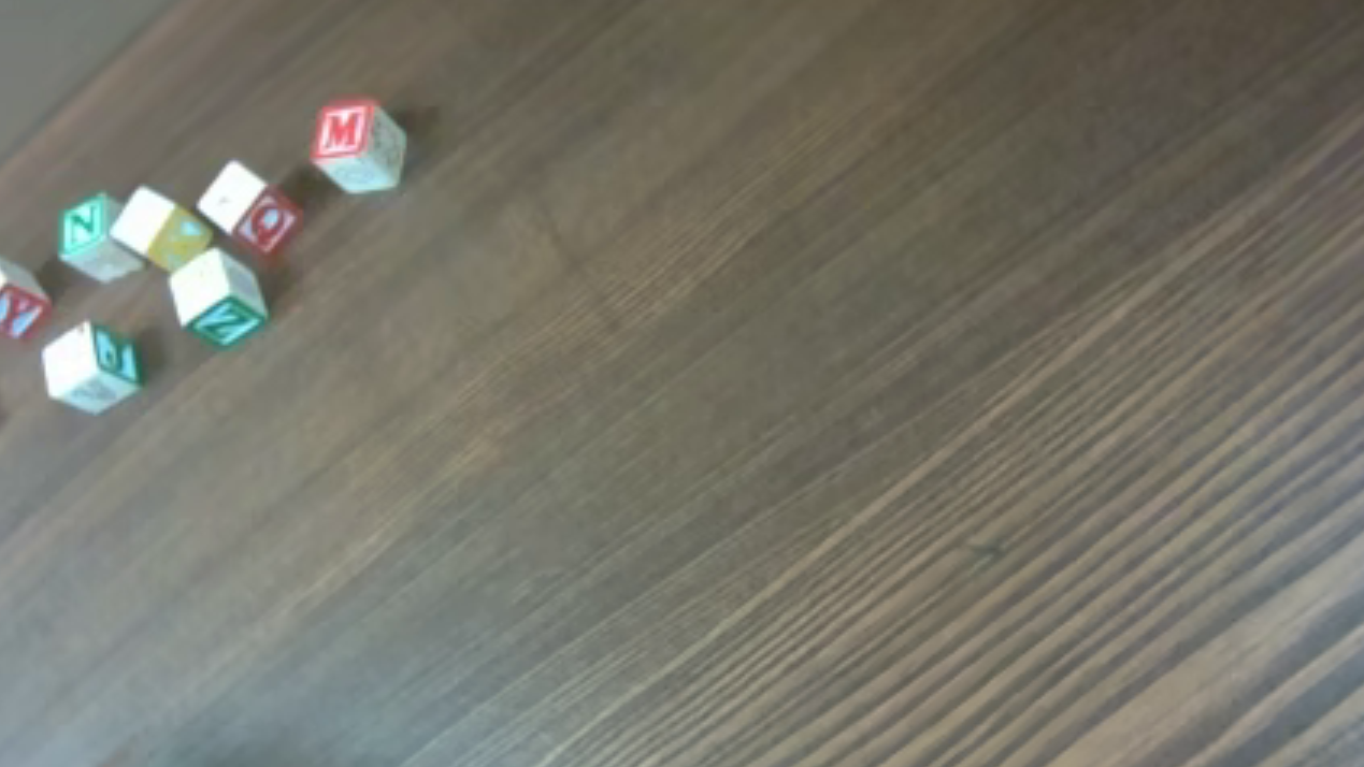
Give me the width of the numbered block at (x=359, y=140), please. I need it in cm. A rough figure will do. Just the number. 4
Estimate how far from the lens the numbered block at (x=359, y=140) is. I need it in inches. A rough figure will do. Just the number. 19
